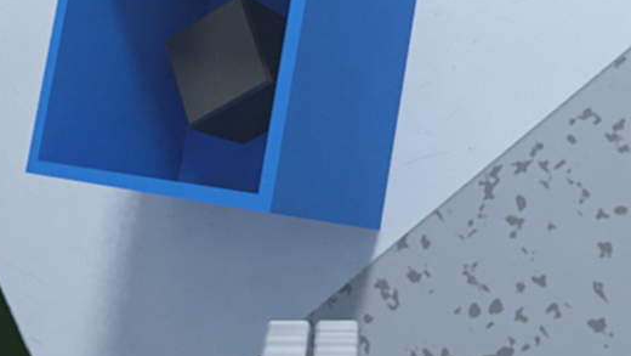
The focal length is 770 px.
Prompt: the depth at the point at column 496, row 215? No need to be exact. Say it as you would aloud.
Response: Twenty-eight centimetres

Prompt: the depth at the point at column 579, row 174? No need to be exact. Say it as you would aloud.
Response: Twenty-seven centimetres

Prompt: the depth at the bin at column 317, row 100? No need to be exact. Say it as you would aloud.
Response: Twenty-four centimetres

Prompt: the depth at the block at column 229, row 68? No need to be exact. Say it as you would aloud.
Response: Twenty-nine centimetres

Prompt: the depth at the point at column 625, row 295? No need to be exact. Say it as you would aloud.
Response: Twenty-five centimetres

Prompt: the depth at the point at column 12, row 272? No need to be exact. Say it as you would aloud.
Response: Thirty-nine centimetres

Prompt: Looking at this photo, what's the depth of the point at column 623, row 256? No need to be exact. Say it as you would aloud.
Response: Twenty-six centimetres

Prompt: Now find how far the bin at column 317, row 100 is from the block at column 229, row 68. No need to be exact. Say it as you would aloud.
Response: Six centimetres

